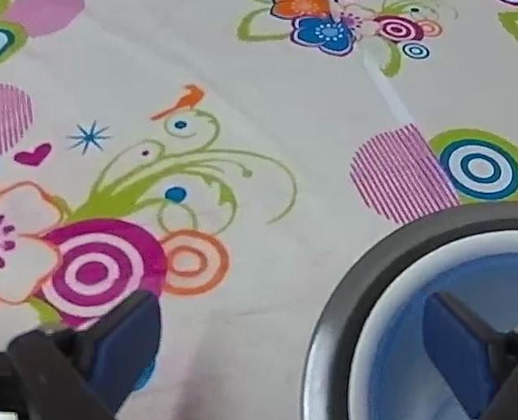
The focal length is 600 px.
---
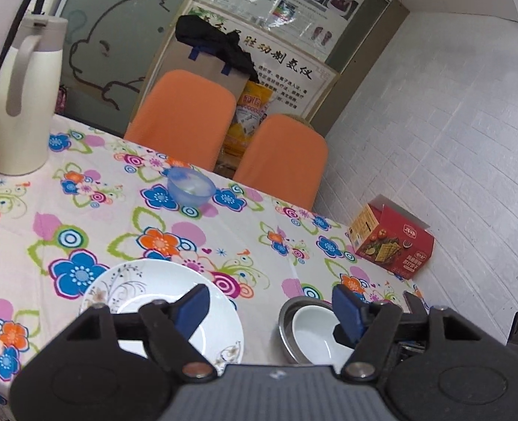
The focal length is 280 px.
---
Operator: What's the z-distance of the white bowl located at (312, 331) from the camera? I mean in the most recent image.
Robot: 40.6 cm
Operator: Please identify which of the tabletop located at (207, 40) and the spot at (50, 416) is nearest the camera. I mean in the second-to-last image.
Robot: the spot at (50, 416)
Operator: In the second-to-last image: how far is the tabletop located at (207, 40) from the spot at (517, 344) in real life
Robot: 26.1 cm
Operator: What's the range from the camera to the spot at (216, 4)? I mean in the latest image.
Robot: 115.2 cm
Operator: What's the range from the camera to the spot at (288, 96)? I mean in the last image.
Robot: 149.1 cm
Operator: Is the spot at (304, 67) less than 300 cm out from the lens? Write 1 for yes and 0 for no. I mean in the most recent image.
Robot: 1
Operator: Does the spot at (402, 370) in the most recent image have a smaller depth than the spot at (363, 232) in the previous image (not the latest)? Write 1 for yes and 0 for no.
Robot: 1
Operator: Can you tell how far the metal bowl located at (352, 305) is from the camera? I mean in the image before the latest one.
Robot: 16.7 cm
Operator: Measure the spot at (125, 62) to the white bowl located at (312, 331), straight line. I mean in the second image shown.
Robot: 161.3 cm
